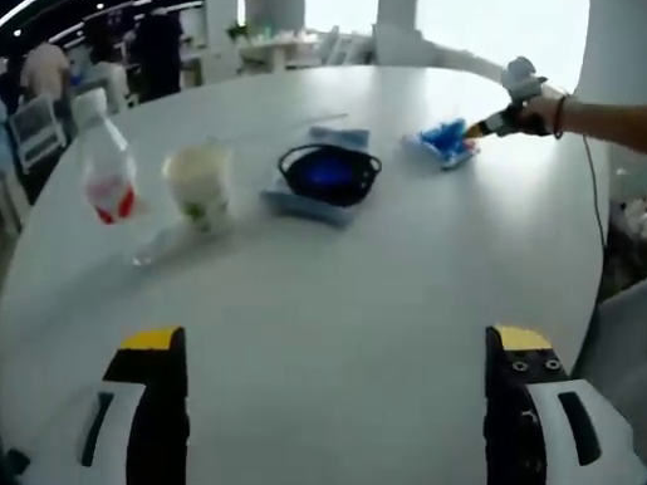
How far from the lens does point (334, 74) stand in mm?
879

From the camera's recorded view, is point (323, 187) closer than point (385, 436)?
No

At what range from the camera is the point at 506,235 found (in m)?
0.269

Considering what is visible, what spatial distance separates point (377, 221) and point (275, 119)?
0.349 m

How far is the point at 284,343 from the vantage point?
188 millimetres

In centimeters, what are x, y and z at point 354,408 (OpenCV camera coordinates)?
(2.0, 11.2, 15.3)

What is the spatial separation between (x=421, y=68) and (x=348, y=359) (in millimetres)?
1624

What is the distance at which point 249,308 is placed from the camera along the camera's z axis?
207 mm

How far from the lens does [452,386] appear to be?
0.159 m

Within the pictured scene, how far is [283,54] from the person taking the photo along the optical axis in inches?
111.47

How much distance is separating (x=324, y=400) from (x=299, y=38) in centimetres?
365.5

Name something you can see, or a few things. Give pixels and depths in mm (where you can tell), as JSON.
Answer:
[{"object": "pale cup", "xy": [197, 185], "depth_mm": 207}, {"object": "clear bottle", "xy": [108, 170]}, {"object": "black bowl", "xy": [328, 175], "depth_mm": 320}]

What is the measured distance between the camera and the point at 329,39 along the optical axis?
2.025 metres

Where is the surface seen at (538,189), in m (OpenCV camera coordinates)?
(0.376, -0.084, 0.349)

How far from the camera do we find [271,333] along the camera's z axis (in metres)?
0.193

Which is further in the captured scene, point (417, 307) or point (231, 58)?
point (231, 58)

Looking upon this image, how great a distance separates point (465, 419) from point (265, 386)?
14.3 cm

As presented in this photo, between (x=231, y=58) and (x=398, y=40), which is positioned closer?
(x=398, y=40)
